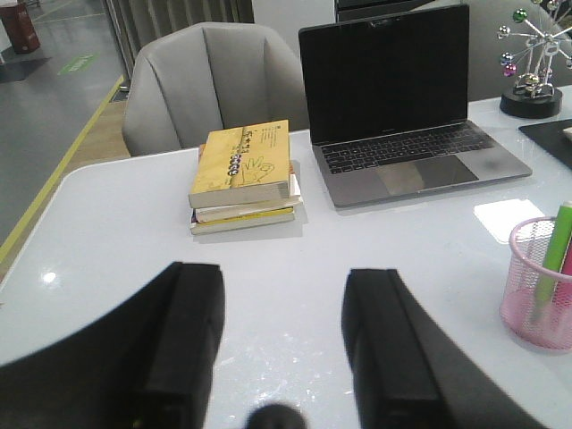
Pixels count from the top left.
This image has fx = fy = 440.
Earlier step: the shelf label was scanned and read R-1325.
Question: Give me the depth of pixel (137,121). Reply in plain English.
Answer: Approximately 101.3 cm.

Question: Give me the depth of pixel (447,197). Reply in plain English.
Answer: Maybe 64.6 cm.

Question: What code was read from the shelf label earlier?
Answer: The shelf label read R-1325.

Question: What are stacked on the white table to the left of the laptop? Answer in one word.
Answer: Books

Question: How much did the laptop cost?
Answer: I can't tell the laptop's price from the photo.

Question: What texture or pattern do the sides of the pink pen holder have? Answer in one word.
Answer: Mesh

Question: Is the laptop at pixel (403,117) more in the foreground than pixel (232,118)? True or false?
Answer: true

